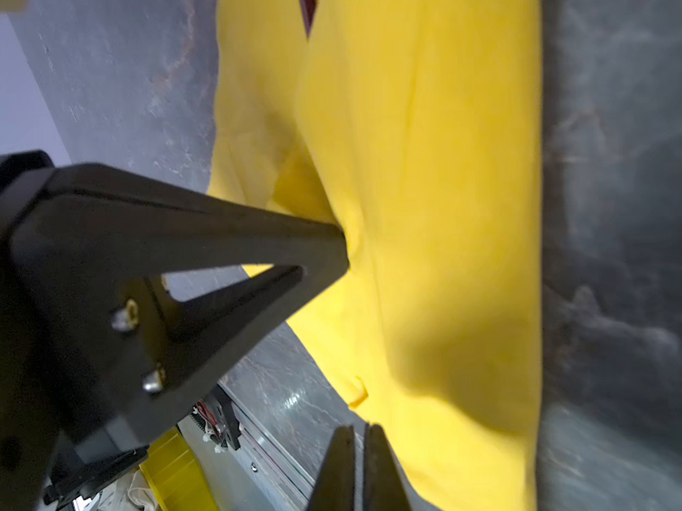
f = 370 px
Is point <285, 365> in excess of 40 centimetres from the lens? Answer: no
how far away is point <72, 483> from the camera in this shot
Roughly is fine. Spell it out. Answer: thirty-three centimetres
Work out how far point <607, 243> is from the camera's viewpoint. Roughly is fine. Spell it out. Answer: seven centimetres
